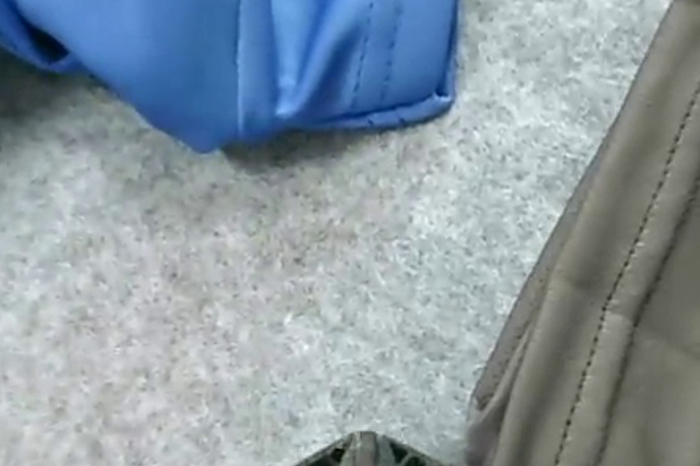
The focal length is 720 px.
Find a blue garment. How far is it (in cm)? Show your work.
Location: (253, 43)
Edge pixels: (18, 57), (454, 57)
Apparent span = 454 - 18 = 436 px
Physical span ≈ 8.7 cm
Distance from the camera = focal length * physical span / apparent span = 720 * 8.7 / 436 = 14.4 cm
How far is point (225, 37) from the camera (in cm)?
13.3
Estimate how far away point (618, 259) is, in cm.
13.0
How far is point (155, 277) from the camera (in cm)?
15.1
